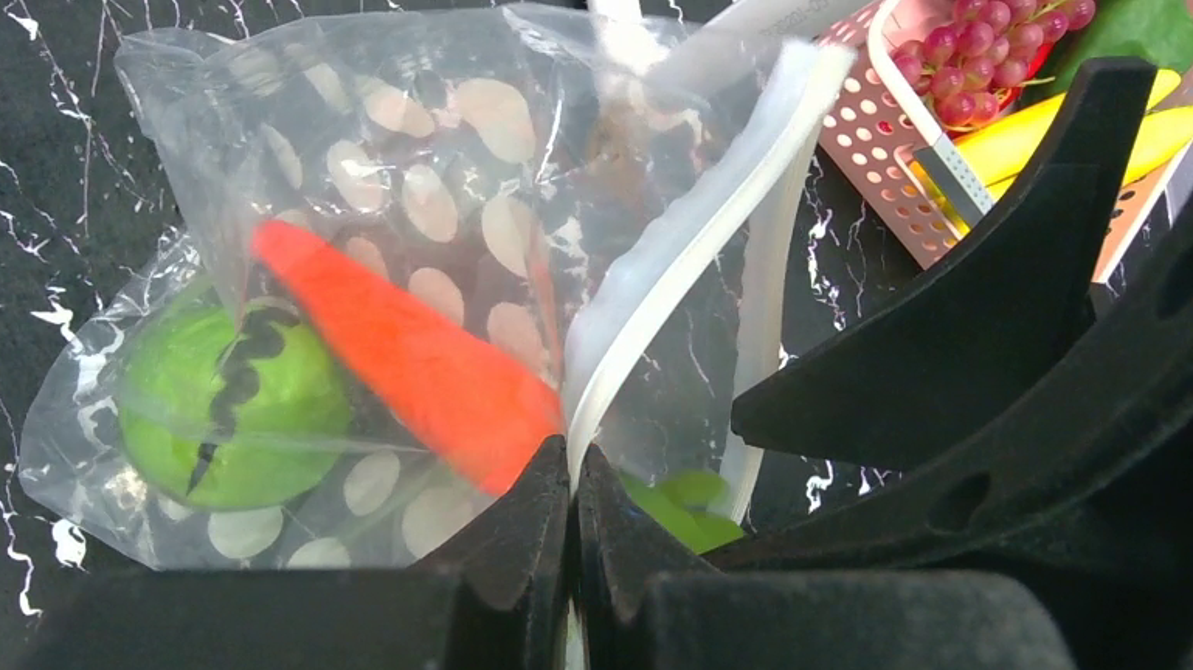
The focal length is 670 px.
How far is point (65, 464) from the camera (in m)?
0.278
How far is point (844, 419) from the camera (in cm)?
18.1
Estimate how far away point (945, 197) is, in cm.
34.7
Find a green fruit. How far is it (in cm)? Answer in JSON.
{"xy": [235, 411], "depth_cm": 25.6}
